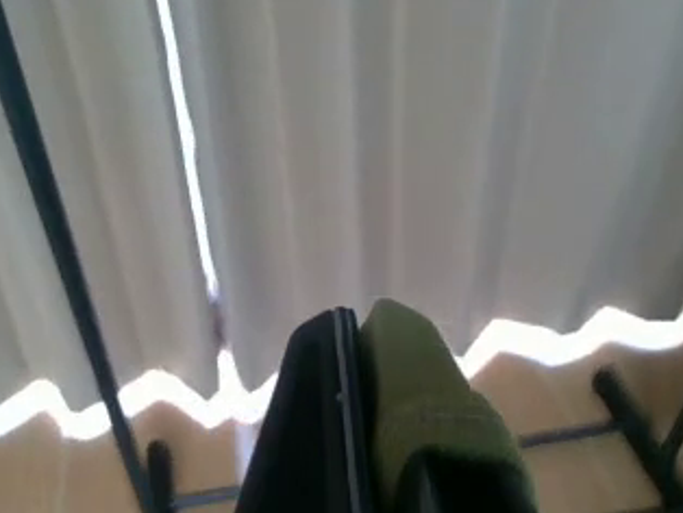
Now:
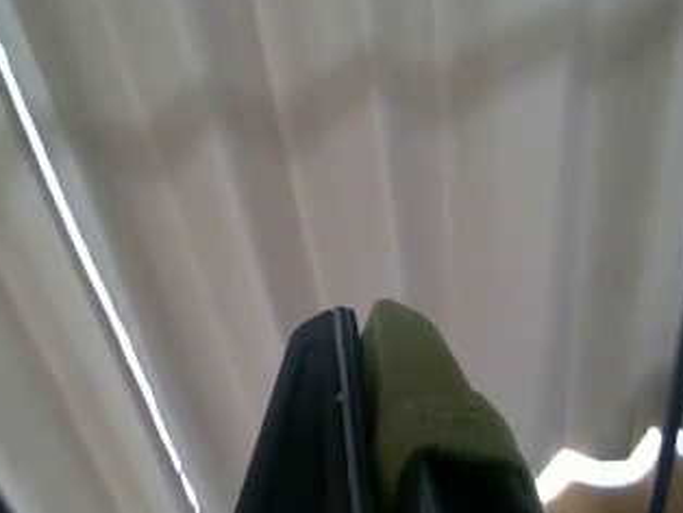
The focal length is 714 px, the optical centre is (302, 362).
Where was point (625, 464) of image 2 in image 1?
[671, 325]
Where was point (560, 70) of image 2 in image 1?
out of view
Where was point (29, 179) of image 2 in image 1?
out of view
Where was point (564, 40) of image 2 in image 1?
out of view
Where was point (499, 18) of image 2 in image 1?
out of view
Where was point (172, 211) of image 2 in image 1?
out of view
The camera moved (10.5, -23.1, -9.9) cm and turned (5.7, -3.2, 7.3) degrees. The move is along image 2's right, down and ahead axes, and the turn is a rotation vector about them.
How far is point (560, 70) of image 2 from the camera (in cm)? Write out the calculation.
In image 1: out of view, so can't triangulate
Estimated depth ≈ 80.4 cm
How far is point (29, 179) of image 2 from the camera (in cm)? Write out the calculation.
In image 1: out of view, so can't triangulate
Estimated depth ≈ 76.6 cm
